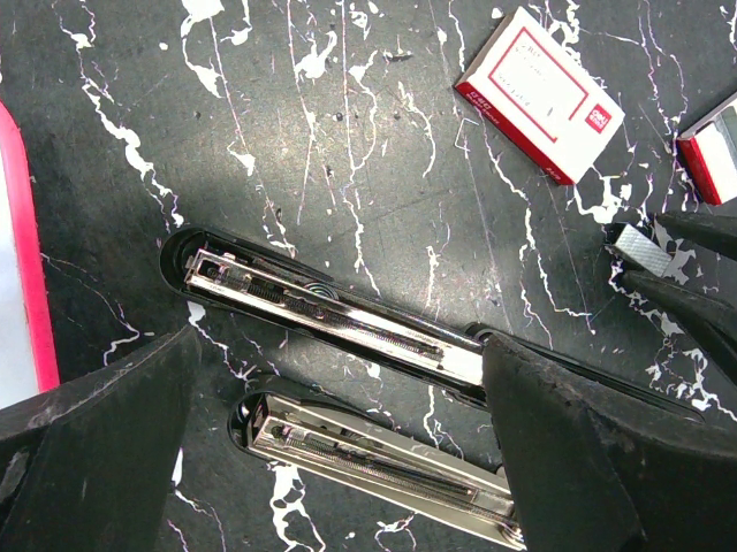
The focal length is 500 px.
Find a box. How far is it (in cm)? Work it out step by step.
Pixel: (524, 83)
Edges: (508, 135), (575, 63)
Size in the image = √((575 - 508)² + (135 - 63)²) = 98 px
Actual size ≈ 4.1 cm
Distance from the camera = focal length · actual size / size in the image = 500 · 4.1 / 98 = 20.9 cm
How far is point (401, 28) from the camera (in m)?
0.20
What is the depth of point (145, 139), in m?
0.19
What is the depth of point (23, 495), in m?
0.07
